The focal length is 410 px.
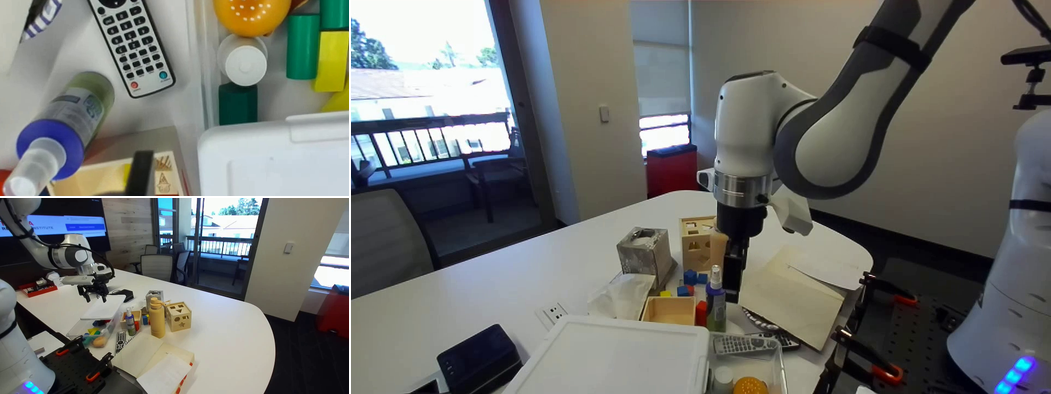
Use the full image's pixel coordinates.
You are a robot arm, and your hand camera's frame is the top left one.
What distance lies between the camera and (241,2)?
14.36 inches

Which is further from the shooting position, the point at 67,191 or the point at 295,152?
the point at 67,191

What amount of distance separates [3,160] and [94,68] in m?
0.153

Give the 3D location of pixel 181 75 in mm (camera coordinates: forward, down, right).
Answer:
(424, -23, 7)

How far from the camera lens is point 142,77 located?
0.408 metres

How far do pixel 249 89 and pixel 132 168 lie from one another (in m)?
0.268

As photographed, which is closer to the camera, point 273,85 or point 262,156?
point 262,156

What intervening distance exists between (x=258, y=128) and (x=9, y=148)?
28.9 centimetres

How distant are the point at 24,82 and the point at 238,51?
0.223m

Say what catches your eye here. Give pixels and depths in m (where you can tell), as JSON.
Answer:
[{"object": "spray bottle", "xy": [67, 122], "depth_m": 0.303}, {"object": "remote", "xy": [121, 11], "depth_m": 0.388}, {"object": "wooden tray", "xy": [158, 144]}]

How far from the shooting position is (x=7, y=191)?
25.7 cm

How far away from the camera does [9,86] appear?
435 mm

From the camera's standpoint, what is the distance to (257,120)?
0.436 meters

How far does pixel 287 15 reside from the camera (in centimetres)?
39.9

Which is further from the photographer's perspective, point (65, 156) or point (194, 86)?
point (194, 86)

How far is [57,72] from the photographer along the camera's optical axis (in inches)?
16.90

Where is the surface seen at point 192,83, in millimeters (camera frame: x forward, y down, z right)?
(427, -15, 19)

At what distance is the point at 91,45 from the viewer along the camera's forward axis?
0.418 m
